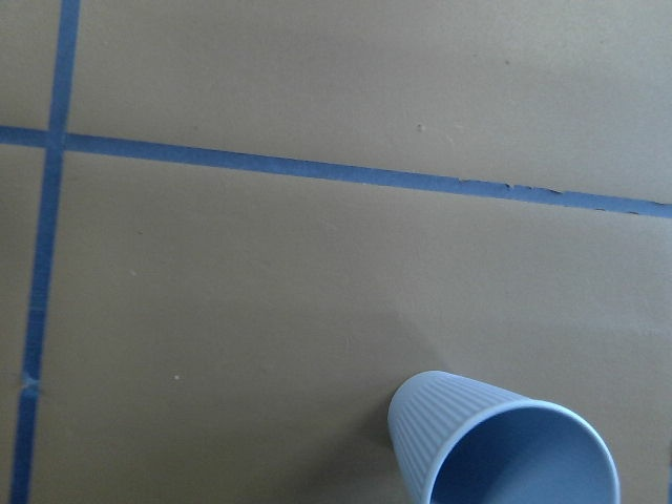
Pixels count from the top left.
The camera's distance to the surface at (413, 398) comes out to 262 millimeters.
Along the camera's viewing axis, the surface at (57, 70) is 270 millimeters out.
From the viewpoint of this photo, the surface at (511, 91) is 307 millimeters away.
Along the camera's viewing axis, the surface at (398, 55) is 298 millimeters out.
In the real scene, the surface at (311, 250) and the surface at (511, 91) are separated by 161 millimeters, point to point.
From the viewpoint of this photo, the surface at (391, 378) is 295 millimeters away.
